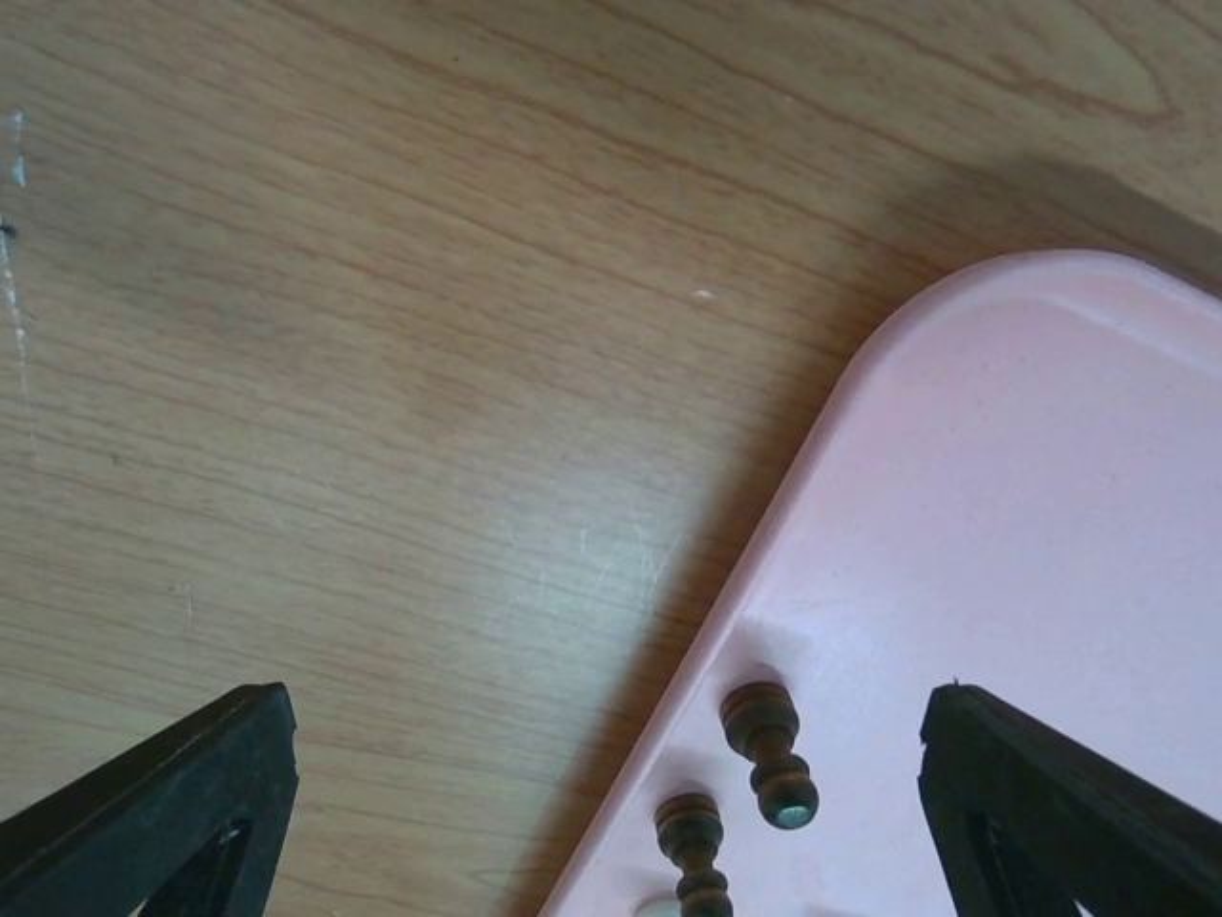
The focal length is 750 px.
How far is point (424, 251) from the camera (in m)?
0.12
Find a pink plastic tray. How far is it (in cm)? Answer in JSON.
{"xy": [995, 516], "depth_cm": 14.4}
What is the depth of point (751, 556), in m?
0.13
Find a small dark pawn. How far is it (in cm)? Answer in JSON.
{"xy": [760, 725], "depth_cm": 15.1}
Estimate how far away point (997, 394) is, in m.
0.13
